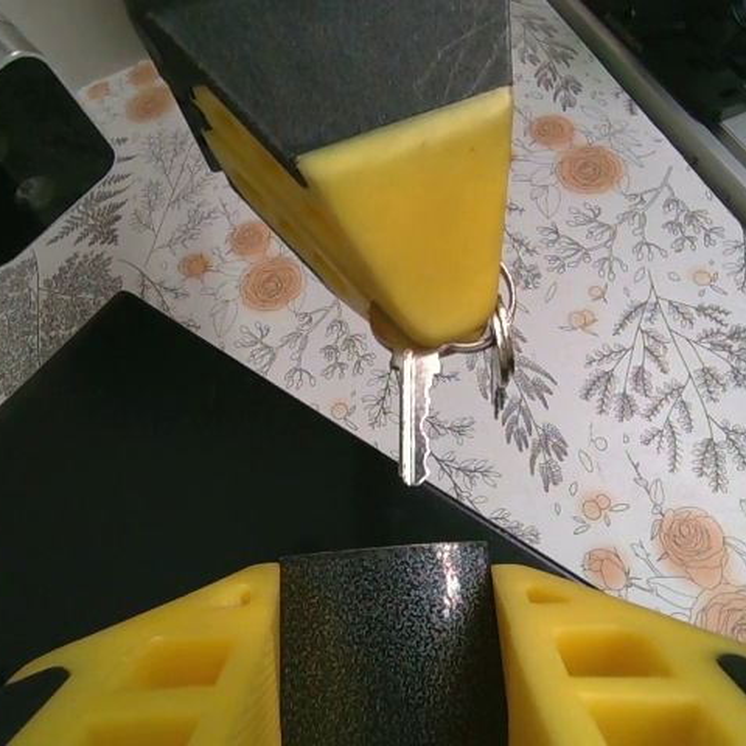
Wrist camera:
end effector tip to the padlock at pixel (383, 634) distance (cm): 1.3
